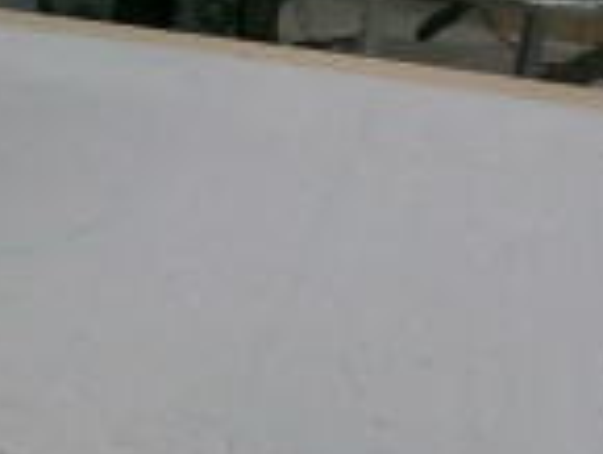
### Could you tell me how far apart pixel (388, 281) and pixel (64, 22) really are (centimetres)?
29.3

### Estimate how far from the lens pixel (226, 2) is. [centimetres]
173.2

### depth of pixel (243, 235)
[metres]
0.305

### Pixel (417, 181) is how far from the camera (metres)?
0.348

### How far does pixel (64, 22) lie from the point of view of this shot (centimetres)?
49.6

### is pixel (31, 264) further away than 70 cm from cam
No

